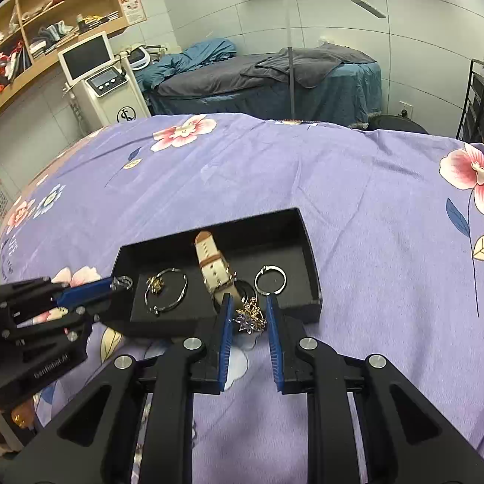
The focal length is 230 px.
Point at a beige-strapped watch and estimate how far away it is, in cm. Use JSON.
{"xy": [218, 276], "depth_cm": 15.8}
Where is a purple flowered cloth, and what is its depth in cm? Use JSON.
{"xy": [431, 264], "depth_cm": 16.2}
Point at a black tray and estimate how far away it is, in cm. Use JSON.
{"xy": [268, 239], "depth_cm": 22.8}
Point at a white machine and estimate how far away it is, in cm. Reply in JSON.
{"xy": [107, 95], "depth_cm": 95.6}
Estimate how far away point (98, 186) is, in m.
0.42
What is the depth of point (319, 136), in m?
0.35
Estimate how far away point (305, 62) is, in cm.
62.3
